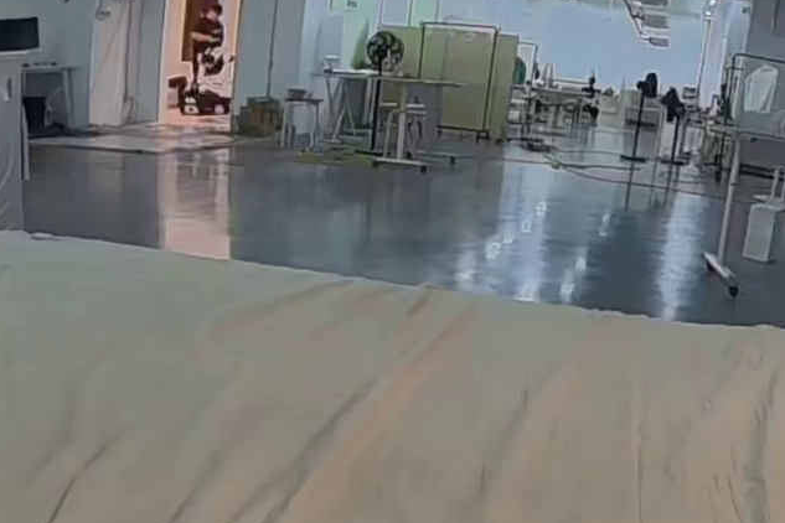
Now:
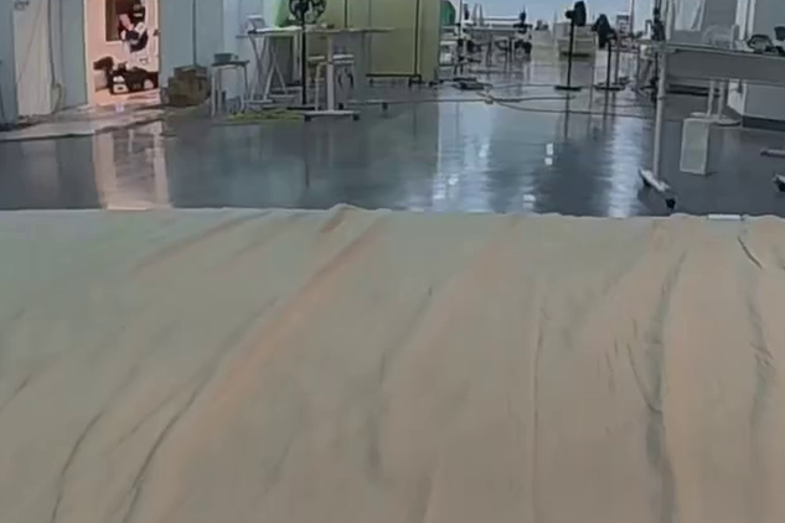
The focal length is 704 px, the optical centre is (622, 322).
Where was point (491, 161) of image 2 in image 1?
[549, 227]
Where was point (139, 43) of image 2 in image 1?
[214, 68]
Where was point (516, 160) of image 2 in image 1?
[575, 228]
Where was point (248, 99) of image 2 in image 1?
[317, 137]
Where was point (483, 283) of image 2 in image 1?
[577, 393]
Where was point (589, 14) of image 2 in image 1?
[660, 86]
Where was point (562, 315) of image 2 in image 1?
[661, 439]
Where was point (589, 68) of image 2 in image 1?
[655, 140]
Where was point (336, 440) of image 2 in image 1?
out of view
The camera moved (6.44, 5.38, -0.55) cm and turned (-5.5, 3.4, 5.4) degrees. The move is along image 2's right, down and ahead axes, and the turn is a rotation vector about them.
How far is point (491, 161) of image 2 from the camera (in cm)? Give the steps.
Same point in image 1: (549, 227)
Lens distortion: small
With the camera's turn undone = (549, 227) rotated by (5.5, -3.4, -5.4) degrees = (493, 166)
Disparity in y = 166 − 161 = 5 px, too small to triangulate
Depth ≈ 399.5 cm
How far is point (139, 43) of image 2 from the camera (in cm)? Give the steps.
Same point in image 1: (214, 68)
Lens distortion: too large to triangulate
Depth ≈ 571.9 cm
